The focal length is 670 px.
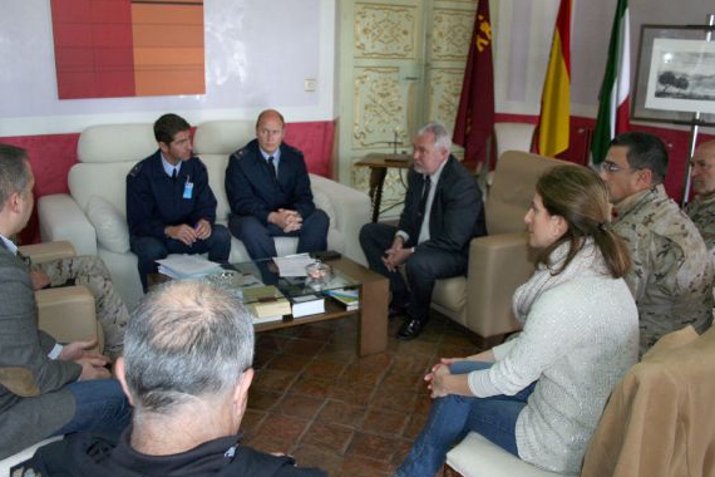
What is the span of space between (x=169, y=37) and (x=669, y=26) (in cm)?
330

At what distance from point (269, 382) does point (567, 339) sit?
168 cm

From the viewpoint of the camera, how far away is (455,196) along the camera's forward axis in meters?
3.41

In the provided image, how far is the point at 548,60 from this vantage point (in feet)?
18.2

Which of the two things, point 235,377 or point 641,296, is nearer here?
point 235,377

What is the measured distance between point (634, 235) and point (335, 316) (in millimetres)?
1279

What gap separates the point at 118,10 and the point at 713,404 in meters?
3.85

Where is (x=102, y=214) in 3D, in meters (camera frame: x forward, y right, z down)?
(3.54, -1.35, -0.13)

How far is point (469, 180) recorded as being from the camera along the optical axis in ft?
11.3

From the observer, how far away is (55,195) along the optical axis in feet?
13.0

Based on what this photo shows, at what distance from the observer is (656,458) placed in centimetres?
132

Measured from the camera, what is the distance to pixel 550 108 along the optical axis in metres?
5.35

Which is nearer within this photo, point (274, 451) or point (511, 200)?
point (274, 451)

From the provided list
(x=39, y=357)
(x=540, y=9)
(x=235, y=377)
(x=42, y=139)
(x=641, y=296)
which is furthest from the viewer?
(x=540, y=9)

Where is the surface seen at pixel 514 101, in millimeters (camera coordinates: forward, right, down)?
(5937, 1380, -1206)

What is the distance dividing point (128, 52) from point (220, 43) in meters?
0.62

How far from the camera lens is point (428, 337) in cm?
350

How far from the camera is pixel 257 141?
3994mm

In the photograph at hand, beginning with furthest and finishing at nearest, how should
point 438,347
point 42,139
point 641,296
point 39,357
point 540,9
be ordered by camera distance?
point 540,9
point 42,139
point 438,347
point 641,296
point 39,357

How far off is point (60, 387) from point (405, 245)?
86.4 inches

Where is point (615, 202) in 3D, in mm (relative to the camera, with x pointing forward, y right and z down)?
(2540, 963, -134)

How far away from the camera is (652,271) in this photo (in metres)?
2.37

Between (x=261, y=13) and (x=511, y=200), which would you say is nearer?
(x=511, y=200)
